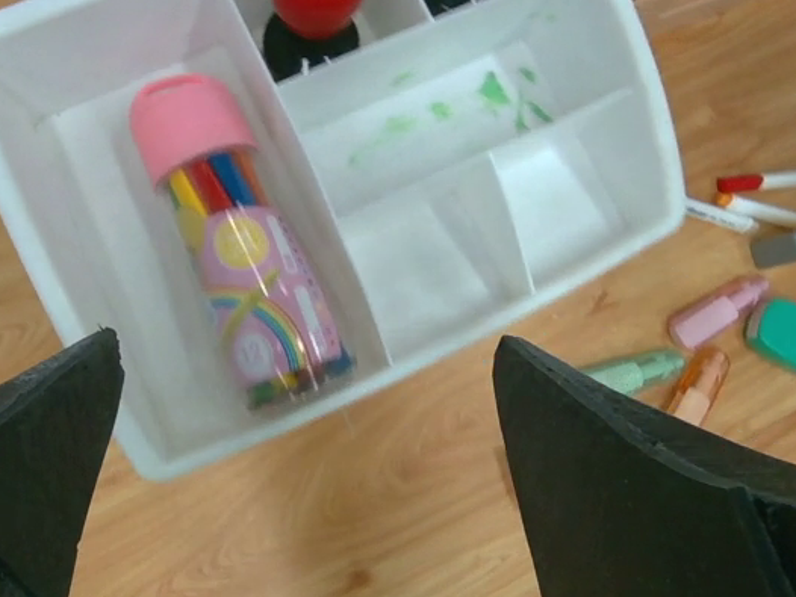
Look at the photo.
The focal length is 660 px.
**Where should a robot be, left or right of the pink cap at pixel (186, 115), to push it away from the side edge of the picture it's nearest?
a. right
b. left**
b. left

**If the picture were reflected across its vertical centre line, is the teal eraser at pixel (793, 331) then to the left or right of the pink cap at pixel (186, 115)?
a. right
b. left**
b. left

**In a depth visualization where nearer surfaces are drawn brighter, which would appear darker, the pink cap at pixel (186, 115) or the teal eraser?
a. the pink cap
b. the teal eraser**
b. the teal eraser

